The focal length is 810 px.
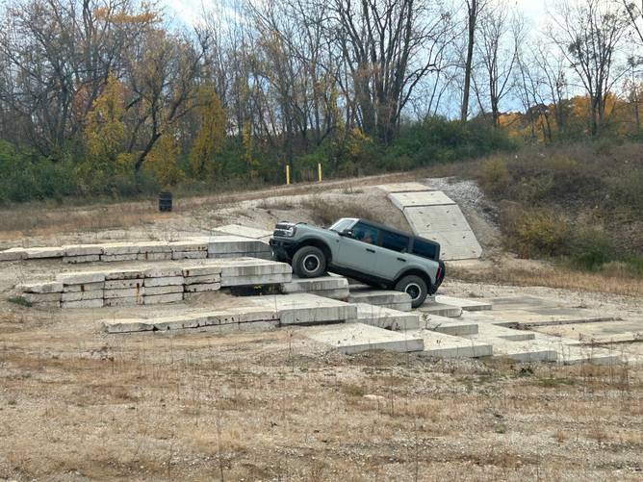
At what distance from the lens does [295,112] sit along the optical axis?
5397 centimetres

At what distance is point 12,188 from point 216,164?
15467mm

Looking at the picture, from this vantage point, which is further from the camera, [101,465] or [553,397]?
[553,397]

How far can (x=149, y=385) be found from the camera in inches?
363

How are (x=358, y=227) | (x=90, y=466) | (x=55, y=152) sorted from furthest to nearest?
(x=55, y=152), (x=358, y=227), (x=90, y=466)

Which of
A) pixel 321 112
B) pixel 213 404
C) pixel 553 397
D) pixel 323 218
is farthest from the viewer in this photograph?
pixel 321 112

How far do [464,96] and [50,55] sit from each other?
93.2 ft

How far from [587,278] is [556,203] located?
939 centimetres

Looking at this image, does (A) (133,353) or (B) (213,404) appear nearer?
(B) (213,404)

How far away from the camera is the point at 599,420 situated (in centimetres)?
902

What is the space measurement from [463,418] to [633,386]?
3901 millimetres

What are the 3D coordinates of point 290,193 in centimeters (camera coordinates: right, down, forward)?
(-137, -206, 3562)

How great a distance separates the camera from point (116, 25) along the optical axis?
50.8 metres

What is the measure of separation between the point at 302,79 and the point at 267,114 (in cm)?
400

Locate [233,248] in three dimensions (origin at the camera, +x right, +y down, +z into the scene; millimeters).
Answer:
(-1965, 172, 18156)

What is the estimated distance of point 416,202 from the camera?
35.2m

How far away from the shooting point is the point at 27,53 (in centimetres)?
4488

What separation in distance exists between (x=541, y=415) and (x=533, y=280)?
19349mm

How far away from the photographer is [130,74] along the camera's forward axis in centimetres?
4541

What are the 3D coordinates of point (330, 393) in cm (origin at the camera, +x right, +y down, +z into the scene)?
(11, 178, 946)

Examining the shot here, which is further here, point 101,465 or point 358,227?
point 358,227

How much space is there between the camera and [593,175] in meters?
38.8

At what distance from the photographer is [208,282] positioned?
599 inches
